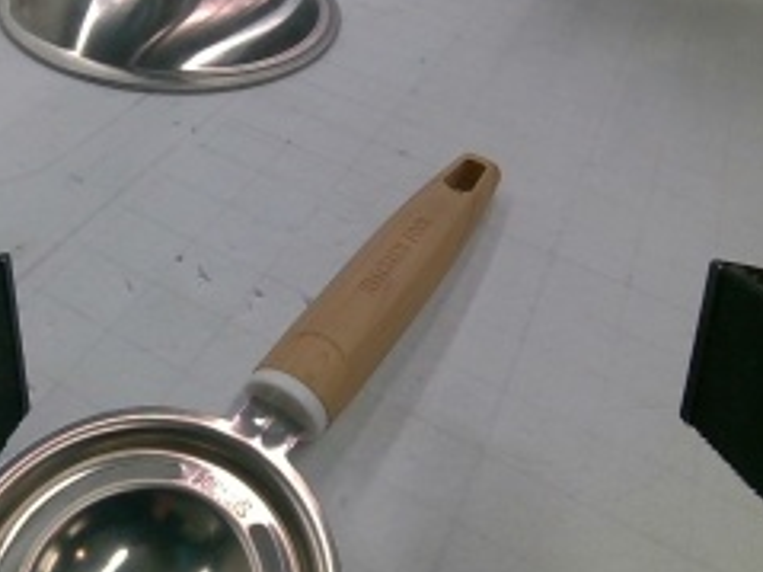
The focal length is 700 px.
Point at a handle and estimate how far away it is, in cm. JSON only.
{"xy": [391, 260], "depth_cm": 18.4}
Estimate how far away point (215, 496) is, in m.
0.145
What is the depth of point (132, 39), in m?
0.274
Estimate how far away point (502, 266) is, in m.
0.214
